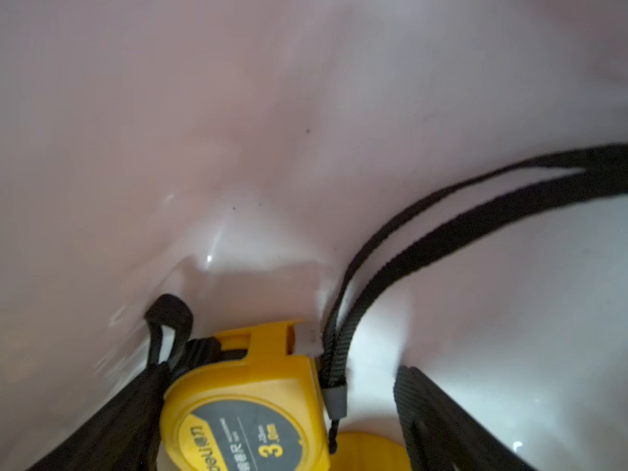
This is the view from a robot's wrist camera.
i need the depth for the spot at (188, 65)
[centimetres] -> Approximately 6.7 centimetres.
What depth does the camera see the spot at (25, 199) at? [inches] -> It's 3.3 inches away.
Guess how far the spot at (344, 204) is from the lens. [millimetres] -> It's roughly 78 millimetres from the lens.
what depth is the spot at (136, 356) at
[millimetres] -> Estimated at 104 millimetres.
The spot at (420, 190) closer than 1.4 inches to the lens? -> no
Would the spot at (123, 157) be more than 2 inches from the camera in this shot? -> yes
